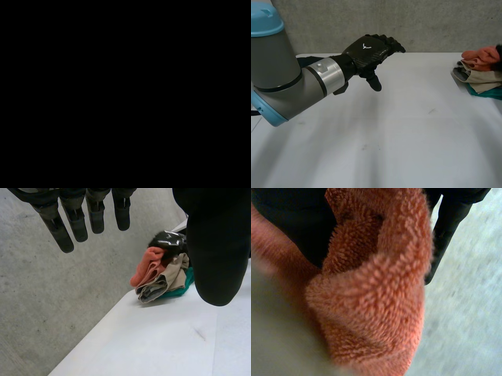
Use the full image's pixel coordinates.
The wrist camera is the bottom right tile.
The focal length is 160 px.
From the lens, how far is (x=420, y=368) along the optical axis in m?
0.427

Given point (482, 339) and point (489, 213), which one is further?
point (489, 213)

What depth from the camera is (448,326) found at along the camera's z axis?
45.5cm

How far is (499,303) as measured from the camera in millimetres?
474

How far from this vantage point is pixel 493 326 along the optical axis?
457 millimetres

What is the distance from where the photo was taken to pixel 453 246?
20.22 inches

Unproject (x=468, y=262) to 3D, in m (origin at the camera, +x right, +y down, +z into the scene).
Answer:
(0.305, -0.061, 0.502)

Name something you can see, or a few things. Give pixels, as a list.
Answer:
- towel [376,305]

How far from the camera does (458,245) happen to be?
0.514 meters

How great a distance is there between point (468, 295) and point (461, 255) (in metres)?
0.133

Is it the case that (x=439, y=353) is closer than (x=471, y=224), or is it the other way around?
(x=439, y=353)

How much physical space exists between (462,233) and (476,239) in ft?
0.168

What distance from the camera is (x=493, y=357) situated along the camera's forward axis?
43.8 cm

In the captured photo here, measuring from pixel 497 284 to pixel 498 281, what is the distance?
0.013 metres

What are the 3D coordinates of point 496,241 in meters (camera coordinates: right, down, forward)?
(0.415, -0.134, 0.522)

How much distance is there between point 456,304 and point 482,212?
350 mm

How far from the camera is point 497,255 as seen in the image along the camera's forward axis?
510mm
